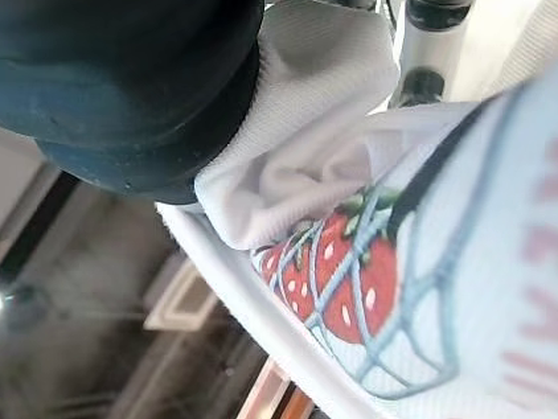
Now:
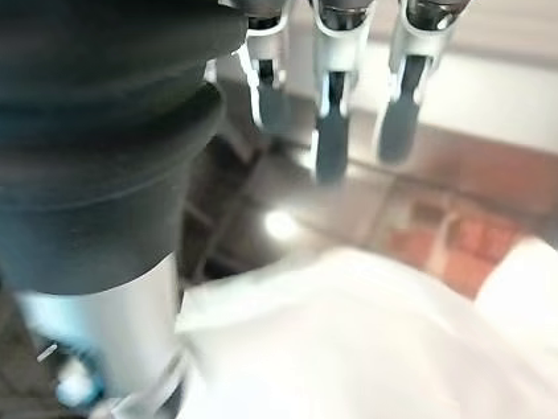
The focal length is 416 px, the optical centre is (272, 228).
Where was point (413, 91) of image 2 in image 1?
moved
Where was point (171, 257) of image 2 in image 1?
moved
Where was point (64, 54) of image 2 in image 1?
on the gripper
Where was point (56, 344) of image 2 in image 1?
moved
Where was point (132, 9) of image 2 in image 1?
on the gripper
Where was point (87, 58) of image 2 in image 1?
on the gripper
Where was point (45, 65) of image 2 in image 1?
on the gripper
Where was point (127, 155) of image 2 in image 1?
on the gripper
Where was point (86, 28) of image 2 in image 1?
on the gripper
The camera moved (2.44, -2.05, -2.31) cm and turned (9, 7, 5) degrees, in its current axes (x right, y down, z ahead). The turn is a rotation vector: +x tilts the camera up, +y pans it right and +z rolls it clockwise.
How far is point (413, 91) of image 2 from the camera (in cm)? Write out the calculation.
Same point in image 1: it moved, so can't triangulate
Depth by eye ≈ 15.7 cm
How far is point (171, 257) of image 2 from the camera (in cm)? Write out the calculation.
Same point in image 1: it moved, so can't triangulate
Depth by eye ≈ 11.7 cm
